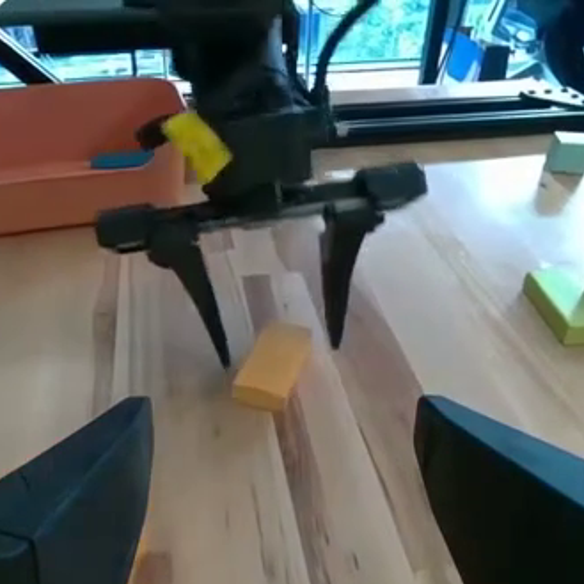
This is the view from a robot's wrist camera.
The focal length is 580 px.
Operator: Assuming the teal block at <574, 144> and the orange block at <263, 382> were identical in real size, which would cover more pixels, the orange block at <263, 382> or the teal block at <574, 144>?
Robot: the orange block
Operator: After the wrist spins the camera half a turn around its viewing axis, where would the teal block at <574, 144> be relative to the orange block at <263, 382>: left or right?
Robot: left
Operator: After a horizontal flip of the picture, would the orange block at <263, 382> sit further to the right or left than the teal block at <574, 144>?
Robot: right
